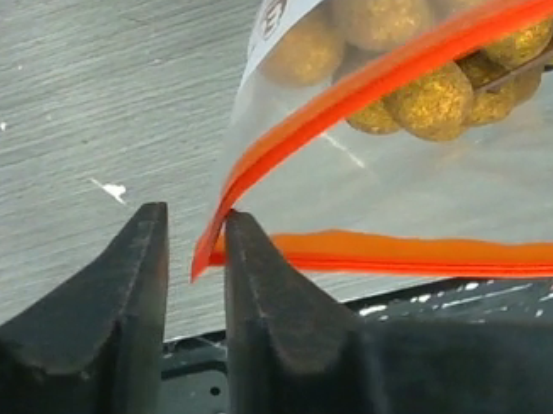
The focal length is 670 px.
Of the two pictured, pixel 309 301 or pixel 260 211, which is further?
pixel 260 211

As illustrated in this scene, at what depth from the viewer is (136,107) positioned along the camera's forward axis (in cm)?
34.2

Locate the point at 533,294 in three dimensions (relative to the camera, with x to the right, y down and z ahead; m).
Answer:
(0.142, 0.048, 0.393)

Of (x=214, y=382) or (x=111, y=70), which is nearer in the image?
(x=111, y=70)

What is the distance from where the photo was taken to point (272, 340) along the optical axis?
76mm

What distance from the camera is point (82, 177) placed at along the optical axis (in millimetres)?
356

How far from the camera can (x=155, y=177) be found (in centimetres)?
35.8

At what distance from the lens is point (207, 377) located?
1.323 feet

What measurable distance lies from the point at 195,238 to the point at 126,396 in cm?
28.7

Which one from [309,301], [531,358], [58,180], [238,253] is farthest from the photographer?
[58,180]

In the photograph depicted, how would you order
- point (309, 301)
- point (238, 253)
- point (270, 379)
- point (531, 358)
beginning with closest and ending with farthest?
point (531, 358)
point (270, 379)
point (309, 301)
point (238, 253)

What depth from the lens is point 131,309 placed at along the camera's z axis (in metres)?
0.093

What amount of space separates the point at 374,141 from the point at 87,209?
0.160 meters

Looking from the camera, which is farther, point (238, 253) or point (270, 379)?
point (238, 253)

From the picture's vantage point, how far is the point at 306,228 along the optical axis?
0.373 meters

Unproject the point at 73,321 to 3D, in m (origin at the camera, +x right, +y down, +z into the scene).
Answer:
(-0.026, 0.014, 0.083)

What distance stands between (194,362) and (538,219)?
210 millimetres

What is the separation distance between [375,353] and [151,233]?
0.294 feet

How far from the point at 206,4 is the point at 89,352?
27.7cm

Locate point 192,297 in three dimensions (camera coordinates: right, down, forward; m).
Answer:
(-0.049, 0.052, 0.388)

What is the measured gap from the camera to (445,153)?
0.359 m

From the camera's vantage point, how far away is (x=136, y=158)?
0.353 metres

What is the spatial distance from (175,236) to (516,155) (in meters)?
0.187
